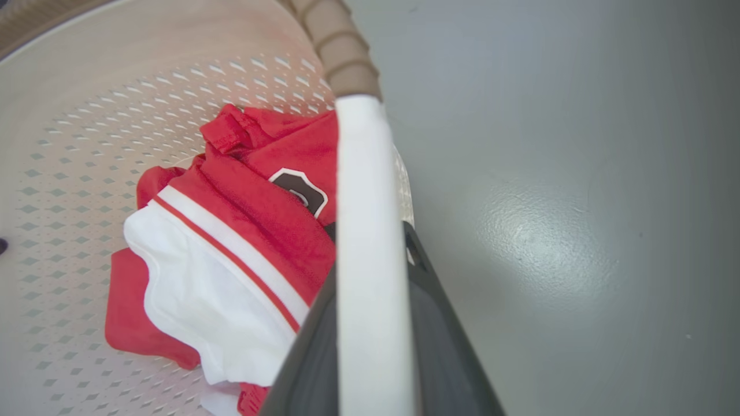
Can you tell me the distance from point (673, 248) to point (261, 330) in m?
0.27

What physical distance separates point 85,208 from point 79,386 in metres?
0.13

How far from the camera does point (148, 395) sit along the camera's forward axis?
0.640 ft

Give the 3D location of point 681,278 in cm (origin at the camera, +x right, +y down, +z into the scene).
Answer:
(21.0, 4.8, 17.9)

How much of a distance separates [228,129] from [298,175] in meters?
0.05

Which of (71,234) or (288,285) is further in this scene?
(71,234)

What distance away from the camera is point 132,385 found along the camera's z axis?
0.647ft

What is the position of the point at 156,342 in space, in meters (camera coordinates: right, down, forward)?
(-0.153, 0.098, 0.198)

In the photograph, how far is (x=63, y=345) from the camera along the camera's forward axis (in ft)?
0.61

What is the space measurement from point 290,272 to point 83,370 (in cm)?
18.7

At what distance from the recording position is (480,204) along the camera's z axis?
0.21 meters

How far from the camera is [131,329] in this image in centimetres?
19.6

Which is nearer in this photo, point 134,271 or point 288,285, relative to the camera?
point 288,285

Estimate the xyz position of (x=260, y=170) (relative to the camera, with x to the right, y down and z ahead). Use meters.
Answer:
(-0.066, -0.023, 0.172)

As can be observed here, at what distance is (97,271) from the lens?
0.691 ft

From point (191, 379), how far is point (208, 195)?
0.15m

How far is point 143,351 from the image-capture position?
0.662 ft

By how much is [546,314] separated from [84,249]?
344mm

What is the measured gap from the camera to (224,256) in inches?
5.94

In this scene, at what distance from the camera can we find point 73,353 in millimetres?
190
